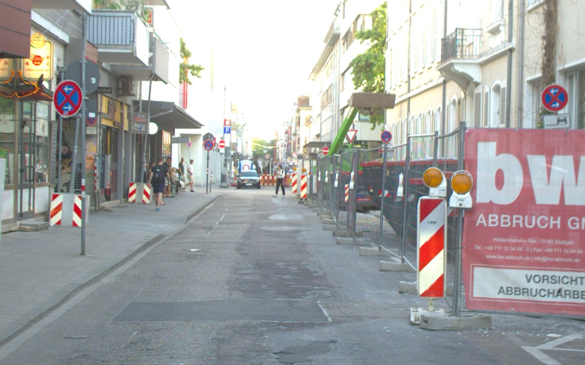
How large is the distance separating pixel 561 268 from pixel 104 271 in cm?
837

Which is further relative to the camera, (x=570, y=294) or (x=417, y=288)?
(x=417, y=288)

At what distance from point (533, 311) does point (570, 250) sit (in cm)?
68

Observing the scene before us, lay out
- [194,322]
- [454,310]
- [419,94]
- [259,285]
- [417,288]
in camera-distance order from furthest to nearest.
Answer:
[419,94] → [259,285] → [417,288] → [454,310] → [194,322]

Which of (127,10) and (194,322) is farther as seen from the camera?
(127,10)

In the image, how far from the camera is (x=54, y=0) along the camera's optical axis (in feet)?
79.1

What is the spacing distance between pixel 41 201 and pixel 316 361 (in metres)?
19.8

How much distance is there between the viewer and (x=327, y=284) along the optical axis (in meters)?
17.7

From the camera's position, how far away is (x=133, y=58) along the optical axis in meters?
36.6

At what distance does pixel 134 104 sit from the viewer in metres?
45.6

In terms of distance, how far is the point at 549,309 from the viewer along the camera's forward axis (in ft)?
40.6

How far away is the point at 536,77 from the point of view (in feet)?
112

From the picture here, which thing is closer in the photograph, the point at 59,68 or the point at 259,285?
the point at 259,285

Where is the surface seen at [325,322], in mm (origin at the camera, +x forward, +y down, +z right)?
(13551, 1458, 349)

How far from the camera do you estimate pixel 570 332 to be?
13.7m

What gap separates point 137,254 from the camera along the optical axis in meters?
22.5

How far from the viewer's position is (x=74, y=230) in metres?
28.0

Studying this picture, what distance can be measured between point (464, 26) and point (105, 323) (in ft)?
116

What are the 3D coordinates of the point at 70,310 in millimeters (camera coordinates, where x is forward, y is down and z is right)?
(14485, 1427, -2499)

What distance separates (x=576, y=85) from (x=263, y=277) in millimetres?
13881

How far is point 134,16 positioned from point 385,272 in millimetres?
17149

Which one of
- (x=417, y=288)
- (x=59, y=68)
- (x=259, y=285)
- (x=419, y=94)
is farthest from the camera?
(x=419, y=94)

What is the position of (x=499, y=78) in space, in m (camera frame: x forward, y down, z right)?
(38.77, -3.08, 6.20)
